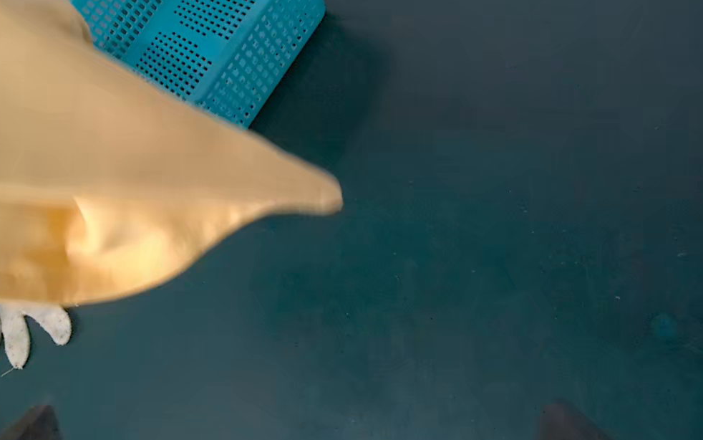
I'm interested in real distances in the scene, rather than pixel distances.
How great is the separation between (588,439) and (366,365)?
0.979 feet

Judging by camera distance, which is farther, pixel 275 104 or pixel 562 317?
pixel 275 104

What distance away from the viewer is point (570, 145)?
370 millimetres

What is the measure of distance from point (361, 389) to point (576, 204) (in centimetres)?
19.6

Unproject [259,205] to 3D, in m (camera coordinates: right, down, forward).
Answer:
(-0.037, -0.006, 0.192)

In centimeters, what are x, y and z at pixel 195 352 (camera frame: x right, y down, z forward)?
(-14.5, 11.2, 44.8)

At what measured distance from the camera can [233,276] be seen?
1.500 feet

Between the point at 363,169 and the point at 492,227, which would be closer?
the point at 492,227

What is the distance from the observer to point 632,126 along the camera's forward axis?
35.8 cm

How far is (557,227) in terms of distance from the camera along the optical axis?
35.7cm

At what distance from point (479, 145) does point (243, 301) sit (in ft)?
0.789

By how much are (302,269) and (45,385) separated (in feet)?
1.078

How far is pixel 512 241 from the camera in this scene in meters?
0.366

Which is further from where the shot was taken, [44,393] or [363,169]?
[44,393]

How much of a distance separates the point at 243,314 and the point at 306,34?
0.905 ft

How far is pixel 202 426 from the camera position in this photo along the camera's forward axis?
0.420 meters

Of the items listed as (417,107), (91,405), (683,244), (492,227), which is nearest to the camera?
(683,244)

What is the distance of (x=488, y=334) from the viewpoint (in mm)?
354

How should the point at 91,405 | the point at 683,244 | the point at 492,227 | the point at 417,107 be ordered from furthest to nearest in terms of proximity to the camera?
the point at 91,405, the point at 417,107, the point at 492,227, the point at 683,244

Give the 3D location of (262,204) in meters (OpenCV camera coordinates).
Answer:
(-0.036, -0.006, 0.192)

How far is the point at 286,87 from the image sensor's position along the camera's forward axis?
0.507 metres

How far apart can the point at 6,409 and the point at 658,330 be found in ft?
2.030

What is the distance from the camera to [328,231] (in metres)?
0.430
